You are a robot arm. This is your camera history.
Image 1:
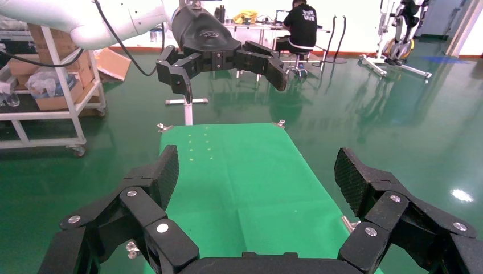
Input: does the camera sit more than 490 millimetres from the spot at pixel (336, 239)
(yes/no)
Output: yes
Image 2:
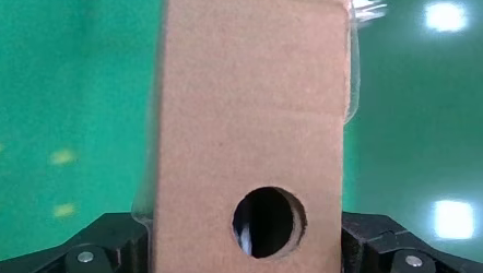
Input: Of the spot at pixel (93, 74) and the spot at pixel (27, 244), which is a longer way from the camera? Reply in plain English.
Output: the spot at pixel (93, 74)
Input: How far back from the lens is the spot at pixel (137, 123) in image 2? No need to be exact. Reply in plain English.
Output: Roughly 547 millimetres.
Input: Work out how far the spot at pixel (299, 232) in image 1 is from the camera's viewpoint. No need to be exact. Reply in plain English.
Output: Roughly 756 millimetres.
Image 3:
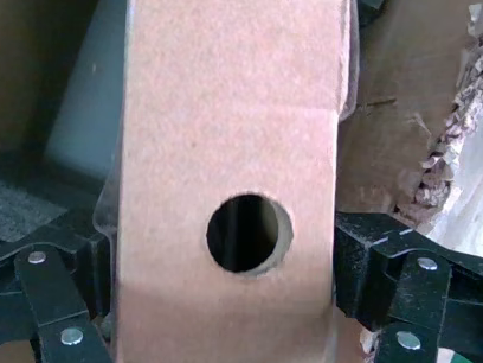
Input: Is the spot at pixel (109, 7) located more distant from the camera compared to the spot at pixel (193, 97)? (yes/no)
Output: yes
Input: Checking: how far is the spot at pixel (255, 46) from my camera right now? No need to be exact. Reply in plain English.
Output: Its depth is about 120 millimetres.
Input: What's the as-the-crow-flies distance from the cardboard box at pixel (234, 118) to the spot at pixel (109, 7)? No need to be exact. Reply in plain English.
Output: Estimated: 386 millimetres.
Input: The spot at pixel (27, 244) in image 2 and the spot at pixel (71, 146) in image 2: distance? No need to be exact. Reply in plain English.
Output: Approximately 115 millimetres.
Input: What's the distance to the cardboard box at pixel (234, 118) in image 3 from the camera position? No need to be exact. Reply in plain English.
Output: It's 119 millimetres away.
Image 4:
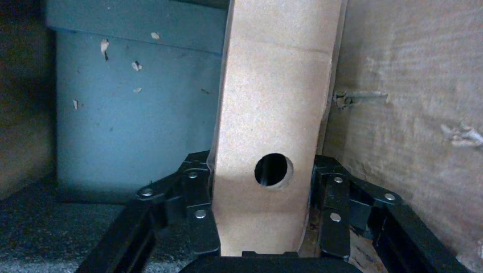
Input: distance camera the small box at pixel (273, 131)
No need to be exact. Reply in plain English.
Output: 121 millimetres.
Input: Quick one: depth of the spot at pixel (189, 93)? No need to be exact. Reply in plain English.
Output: Close to 267 millimetres.
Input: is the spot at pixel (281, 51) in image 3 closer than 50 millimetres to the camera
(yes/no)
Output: no
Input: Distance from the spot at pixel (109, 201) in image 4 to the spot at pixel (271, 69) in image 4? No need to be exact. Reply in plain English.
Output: About 259 millimetres.
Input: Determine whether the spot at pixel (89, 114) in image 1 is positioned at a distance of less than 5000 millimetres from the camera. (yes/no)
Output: yes
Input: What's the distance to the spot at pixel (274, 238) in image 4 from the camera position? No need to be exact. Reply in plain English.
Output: The camera is 128 millimetres from the spot at pixel (274, 238) in image 4.
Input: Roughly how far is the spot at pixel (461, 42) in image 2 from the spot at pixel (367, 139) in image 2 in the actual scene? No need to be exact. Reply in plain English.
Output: About 233 millimetres.
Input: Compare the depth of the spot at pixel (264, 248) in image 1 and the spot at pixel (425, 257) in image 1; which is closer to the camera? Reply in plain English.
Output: The spot at pixel (425, 257) in image 1, I think.
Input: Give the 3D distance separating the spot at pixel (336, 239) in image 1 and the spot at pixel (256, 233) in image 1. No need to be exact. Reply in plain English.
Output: Around 238 millimetres, point to point.
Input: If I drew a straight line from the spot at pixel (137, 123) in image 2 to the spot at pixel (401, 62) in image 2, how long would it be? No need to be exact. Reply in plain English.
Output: Around 397 millimetres, point to point.
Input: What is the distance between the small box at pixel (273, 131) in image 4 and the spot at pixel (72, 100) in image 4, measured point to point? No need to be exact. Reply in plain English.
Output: It's about 234 millimetres.
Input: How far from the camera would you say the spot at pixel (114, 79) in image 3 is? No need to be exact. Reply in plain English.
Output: I'd say 467 millimetres.
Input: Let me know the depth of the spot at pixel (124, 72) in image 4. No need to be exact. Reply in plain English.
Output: It's about 252 millimetres away.
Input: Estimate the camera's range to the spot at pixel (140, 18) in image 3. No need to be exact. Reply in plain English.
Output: 114 millimetres, roughly.
